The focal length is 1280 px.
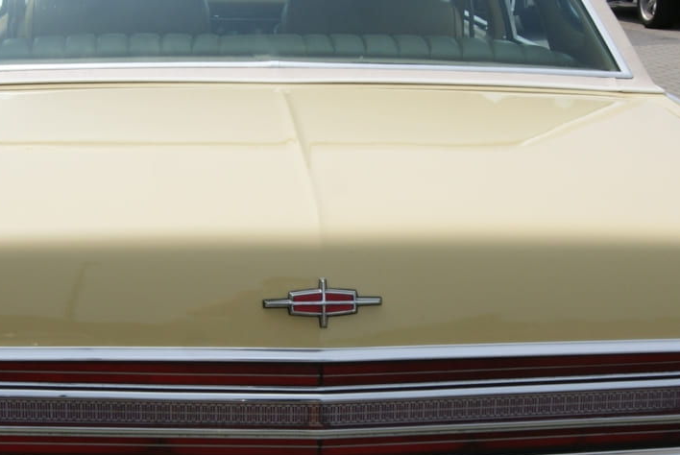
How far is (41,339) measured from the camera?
7.12 feet

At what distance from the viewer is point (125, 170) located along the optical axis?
8.15ft

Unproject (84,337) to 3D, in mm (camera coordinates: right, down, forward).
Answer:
(-439, 189, 2177)

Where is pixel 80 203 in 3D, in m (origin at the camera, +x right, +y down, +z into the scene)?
(-0.47, -0.04, 2.30)

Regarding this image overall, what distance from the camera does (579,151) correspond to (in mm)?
2787

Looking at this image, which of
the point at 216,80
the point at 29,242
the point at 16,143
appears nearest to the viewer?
the point at 29,242

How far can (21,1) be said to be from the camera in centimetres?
354

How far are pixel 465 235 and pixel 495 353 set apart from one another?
213 mm

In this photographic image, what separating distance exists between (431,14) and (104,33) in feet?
3.03

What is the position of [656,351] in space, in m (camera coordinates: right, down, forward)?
(0.56, 0.22, 2.29)

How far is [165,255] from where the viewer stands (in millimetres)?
2171

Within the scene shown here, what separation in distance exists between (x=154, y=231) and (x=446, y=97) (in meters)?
1.23

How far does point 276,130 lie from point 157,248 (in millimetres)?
680

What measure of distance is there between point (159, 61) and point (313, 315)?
1.36 m

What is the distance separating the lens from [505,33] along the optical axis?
3.75 meters

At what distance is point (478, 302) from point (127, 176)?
0.73 metres

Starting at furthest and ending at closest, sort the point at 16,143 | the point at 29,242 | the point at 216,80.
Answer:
the point at 216,80 → the point at 16,143 → the point at 29,242

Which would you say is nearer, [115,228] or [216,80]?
[115,228]

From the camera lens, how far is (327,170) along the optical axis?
2500 millimetres

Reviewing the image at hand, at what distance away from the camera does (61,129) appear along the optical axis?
279cm

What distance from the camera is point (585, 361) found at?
2.28 metres

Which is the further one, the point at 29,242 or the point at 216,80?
the point at 216,80

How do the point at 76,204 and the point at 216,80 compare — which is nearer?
the point at 76,204
